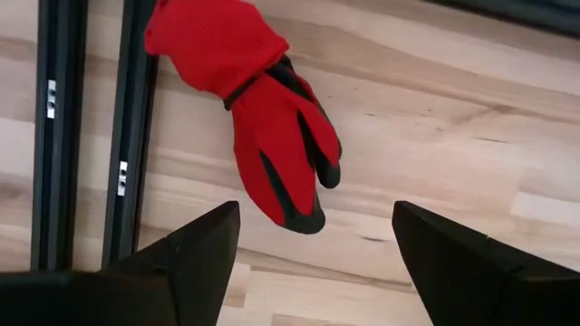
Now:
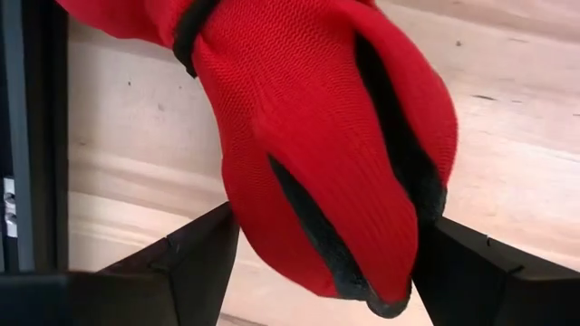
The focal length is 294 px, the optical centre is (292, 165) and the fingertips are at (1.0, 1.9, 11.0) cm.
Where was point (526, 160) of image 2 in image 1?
[395, 146]
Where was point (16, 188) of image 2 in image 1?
[127, 167]
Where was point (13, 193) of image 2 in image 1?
[125, 170]
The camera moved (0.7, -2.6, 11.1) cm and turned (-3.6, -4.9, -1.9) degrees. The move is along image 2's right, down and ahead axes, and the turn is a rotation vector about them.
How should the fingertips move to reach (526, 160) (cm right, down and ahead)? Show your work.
In image 1: (395, 146)
Lens distortion: small
Without the rotation = (395, 146) rotated by (3.6, 4.9, 1.9) degrees = (426, 130)
Shift in x = 426 − 526 = -100 px
Pixels from centre = 426 − 292 = 134 px
Depth = (focal length × move right − pixels from centre × move ahead) / shift = (294 × 0.7 − 134 × 11.1) / (-100) = (205.8 − 1487.4) / (-100) = -1281.6 / (-100) = 12.8 cm
Right of the camera = (x − centre x) × depth / focal length = (526 − 292) × 12.8 / 294 = 10.2 cm
Down from the camera = (y − centre y) × depth / focal length = (160 − 165) × 12.8 / 294 = -0.2 cm
Offset = (right, down, depth) − fingertips = (10.2, -0.2, 12.8) − (1.0, 1.9, 11.0) = (9.2, -2.1, 1.8) cm
Between the fingers? no
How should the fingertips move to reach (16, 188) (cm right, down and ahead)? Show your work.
In image 1: (127, 167)
Lens distortion: small
Without the rotation = (127, 167) rotated by (3.6, 4.9, 1.9) degrees = (159, 144)
Shift in x = 159 − 16 = 143 px
Pixels from centre = 159 − 292 = -133 px
Depth = (focal length × move right − pixels from centre × move ahead) / shift = (294 × 0.7 − (-133) × 11.1) / 143 = (205.8 − (-1476.3)) / 143 = 1682.1 / 143 = 11.8 cm
Right of the camera = (x − centre x) × depth / focal length = (16 − 292) × 11.8 / 294 = -11.1 cm
Down from the camera = (y − centre y) × depth / focal length = (188 − 165) × 11.8 / 294 = 0.9 cm
Offset = (right, down, depth) − fingertips = (-11.1, 0.9, 11.8) − (1.0, 1.9, 11.0) = (-12.1, -1.0, 0.8) cm
Between the fingers? no
